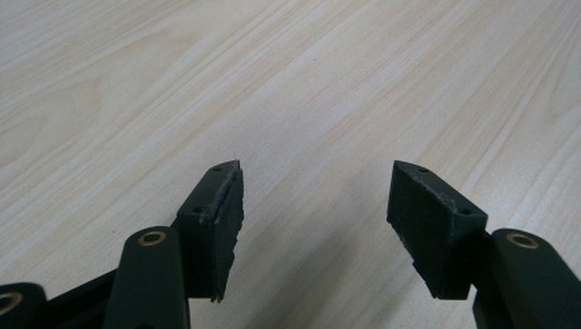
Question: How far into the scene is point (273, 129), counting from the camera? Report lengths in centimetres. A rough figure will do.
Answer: 15

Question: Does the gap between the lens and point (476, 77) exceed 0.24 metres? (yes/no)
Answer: No

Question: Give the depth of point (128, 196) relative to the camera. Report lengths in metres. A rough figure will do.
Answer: 0.13

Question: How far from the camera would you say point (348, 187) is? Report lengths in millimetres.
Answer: 135

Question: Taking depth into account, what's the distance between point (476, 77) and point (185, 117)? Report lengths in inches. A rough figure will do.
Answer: 6

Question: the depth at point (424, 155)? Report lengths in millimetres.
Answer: 142

